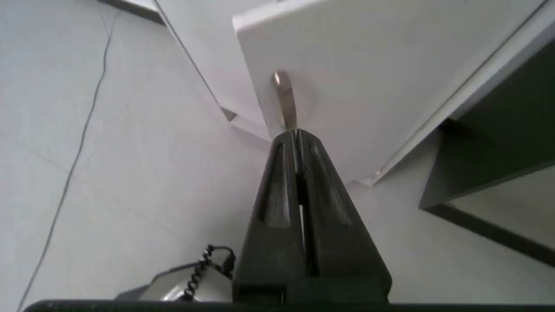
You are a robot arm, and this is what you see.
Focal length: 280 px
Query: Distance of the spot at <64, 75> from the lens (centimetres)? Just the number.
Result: 128.0
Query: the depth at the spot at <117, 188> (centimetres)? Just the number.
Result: 110.9
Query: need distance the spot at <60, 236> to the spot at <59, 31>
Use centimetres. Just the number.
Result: 98.8
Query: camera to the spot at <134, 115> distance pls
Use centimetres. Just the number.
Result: 113.8
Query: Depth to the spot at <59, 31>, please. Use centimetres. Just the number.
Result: 137.1
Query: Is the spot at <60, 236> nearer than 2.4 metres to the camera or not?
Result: yes
